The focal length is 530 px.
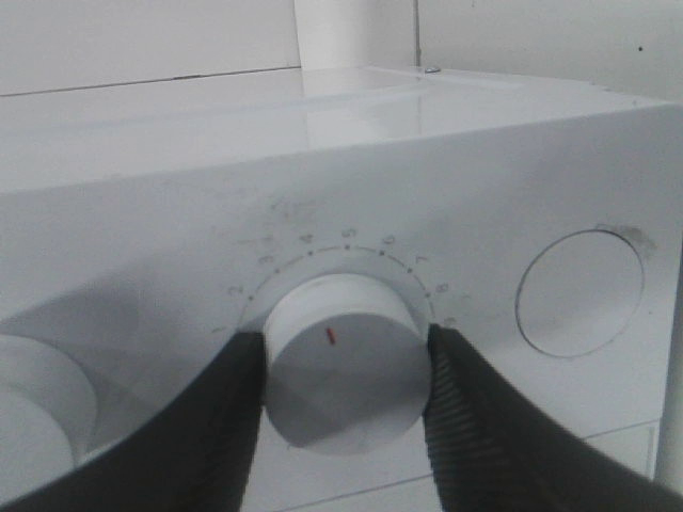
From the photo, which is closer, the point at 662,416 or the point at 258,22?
the point at 662,416

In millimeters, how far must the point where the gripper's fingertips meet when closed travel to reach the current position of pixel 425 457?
43

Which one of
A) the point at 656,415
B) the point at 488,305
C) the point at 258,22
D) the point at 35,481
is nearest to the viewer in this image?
the point at 35,481

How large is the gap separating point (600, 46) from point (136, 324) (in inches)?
6.77

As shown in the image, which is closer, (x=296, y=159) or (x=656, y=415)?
(x=296, y=159)

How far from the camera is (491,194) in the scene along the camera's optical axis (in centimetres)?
12.3

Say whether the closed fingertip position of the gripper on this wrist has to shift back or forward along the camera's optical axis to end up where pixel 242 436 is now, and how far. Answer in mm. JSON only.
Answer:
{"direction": "back", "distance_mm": 20}

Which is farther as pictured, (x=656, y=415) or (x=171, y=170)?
(x=656, y=415)

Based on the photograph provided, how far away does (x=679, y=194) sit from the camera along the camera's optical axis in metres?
0.133

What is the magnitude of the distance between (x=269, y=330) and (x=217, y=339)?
0.044ft

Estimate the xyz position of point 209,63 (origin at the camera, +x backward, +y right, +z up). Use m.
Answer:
(-0.857, -0.211, 0.275)

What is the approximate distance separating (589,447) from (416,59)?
0.329m

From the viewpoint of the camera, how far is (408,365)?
112 mm

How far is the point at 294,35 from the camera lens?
859mm

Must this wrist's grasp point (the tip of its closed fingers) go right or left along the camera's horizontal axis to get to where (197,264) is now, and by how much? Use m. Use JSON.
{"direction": "left", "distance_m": 0.031}

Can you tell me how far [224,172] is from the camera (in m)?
0.110

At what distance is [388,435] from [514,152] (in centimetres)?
6.9

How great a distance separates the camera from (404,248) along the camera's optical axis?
4.84 inches

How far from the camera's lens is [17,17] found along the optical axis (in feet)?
2.562

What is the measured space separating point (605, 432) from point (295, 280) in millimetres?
103

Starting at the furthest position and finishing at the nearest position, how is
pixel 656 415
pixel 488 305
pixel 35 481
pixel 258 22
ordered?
pixel 258 22 > pixel 656 415 > pixel 488 305 > pixel 35 481

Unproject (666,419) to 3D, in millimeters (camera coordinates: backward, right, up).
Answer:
(-174, 105, -60)

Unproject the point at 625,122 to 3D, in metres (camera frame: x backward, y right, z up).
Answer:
(-0.125, 0.066, 0.026)

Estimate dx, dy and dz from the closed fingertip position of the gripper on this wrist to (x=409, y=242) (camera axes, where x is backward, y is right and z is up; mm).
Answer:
(-2, 15, 30)

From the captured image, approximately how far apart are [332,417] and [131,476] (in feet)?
0.174

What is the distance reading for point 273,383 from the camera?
0.108 metres

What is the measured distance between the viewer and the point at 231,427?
9.1cm
